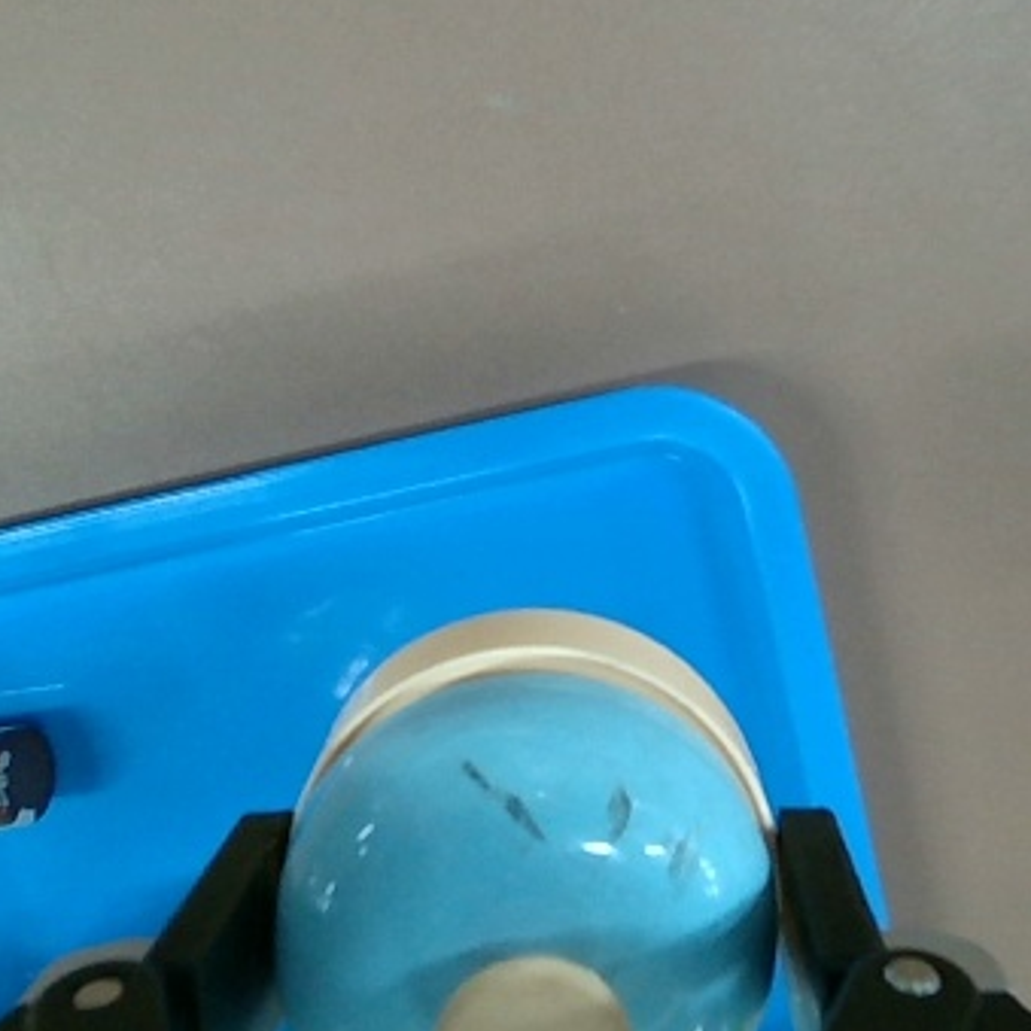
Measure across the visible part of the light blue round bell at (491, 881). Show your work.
True size ≈ 5.5 cm
Edges: (281, 881), (774, 881)
Size in pixels = 774 − 281 = 493 px
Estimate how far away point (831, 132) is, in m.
0.315
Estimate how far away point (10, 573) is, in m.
0.319
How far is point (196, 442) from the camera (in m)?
0.346
